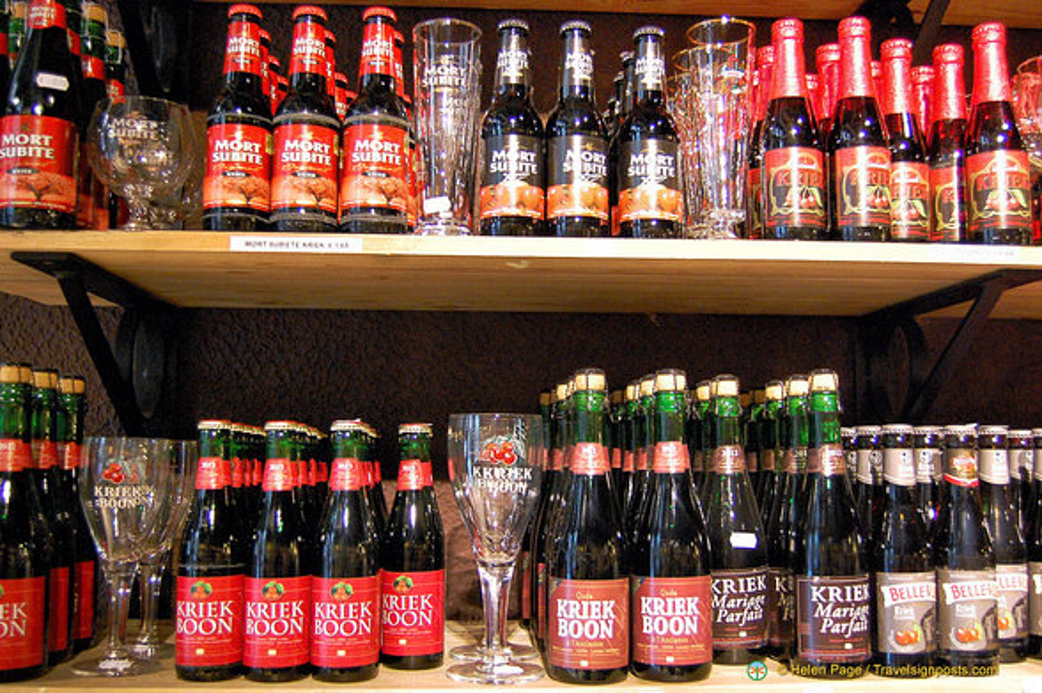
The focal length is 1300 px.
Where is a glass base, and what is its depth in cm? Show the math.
Pixel: (495, 672)
Endpoints: (445, 672), (541, 672)
Size in pixels = 541 - 445 = 96 px
True size ≈ 7.7 cm
Depth = focal length · true size / size in pixels = 1300 · 7.7 / 96 = 104.3 cm
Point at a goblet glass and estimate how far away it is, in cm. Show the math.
Pixel: (495, 523)
Endpoints: (495, 413), (495, 683)
Size in pixels = 683 - 413 = 270 px
True size ≈ 22.2 cm
Depth = focal length · true size / size in pixels = 1300 · 22.2 / 270 = 106.9 cm
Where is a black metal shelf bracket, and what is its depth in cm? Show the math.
Pixel: (133, 337)
Endpoints: (68, 254), (167, 433)
Size in pixels = √((167 - 68)² + (433 - 254)²) = 205 px
True size ≈ 19.9 cm
Depth = focal length · true size / size in pixels = 1300 · 19.9 / 205 = 126.2 cm
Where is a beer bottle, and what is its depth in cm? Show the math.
Pixel: (589, 557)
Endpoints: (589, 369), (589, 681)
Size in pixels = 681 - 369 = 312 px
True size ≈ 25.7 cm
Depth = focal length · true size / size in pixels = 1300 · 25.7 / 312 = 107.1 cm
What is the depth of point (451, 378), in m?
1.367
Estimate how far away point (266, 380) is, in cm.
135.2
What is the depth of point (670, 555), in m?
1.093
